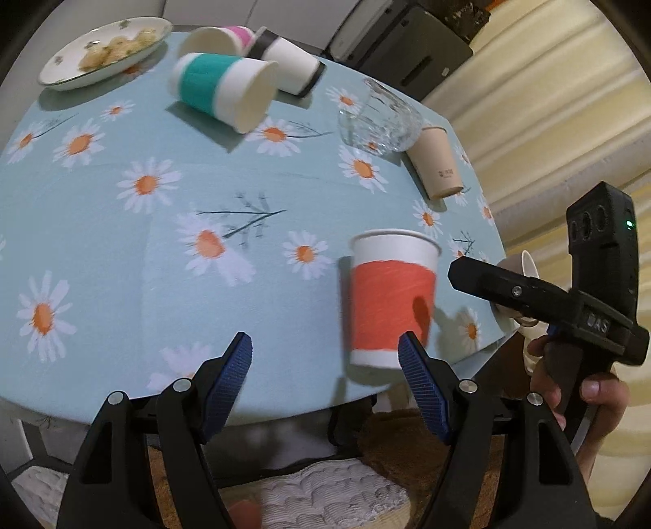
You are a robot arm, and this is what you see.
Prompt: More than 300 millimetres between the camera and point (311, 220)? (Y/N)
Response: N

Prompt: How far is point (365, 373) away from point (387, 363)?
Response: 50 millimetres

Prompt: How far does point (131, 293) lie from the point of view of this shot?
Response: 128 millimetres

